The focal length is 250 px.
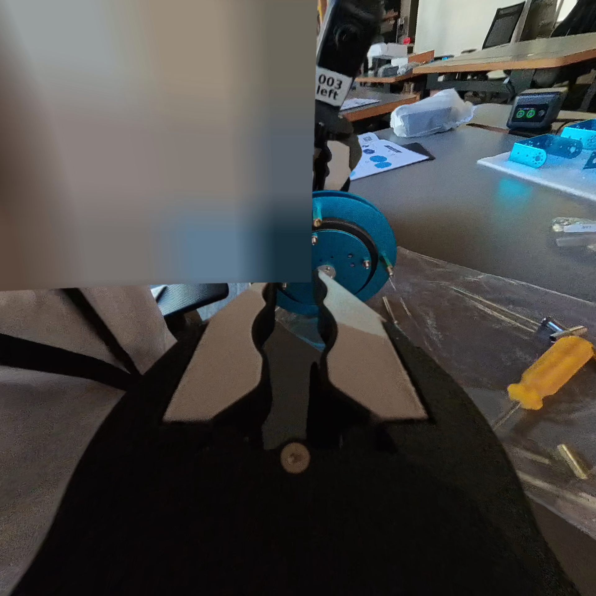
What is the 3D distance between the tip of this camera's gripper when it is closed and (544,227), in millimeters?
326

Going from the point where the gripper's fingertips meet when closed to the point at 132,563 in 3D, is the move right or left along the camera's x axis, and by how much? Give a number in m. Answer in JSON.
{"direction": "left", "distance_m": 0.025}

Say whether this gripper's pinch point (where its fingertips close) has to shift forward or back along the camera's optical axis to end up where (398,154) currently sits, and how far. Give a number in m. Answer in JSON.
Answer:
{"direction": "forward", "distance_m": 0.404}

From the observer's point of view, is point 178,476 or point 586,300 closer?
point 178,476

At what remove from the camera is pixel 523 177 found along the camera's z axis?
1.258ft

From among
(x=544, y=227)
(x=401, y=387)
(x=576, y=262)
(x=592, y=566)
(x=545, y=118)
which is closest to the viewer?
(x=401, y=387)

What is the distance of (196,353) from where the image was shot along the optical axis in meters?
0.081

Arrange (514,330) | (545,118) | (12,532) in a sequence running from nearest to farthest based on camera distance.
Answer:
1. (12,532)
2. (514,330)
3. (545,118)

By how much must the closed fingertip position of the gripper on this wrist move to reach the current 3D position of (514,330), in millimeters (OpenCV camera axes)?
(178, 41, 52)

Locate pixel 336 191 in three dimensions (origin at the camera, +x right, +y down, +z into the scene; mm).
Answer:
(25, -70, 165)

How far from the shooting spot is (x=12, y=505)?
0.142 meters

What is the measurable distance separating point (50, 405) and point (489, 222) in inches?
18.42

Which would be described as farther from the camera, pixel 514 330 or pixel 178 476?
pixel 514 330

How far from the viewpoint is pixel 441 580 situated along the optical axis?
37 millimetres

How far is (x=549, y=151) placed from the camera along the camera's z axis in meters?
0.413

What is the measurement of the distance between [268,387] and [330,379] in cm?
1.8

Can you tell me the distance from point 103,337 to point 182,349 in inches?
6.99

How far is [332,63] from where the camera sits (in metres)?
0.232

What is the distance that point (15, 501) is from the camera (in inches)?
5.67

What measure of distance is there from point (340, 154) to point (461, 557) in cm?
25.6

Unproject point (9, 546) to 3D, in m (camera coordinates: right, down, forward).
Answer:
(-0.159, 0.137, 0.138)

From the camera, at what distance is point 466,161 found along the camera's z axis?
1.543 ft

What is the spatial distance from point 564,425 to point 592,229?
0.231 m

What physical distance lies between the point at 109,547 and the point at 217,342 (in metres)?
0.052

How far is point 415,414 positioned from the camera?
0.064 metres

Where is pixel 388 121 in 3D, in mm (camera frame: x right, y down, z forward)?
(405, -789, 1120)

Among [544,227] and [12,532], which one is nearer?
[12,532]
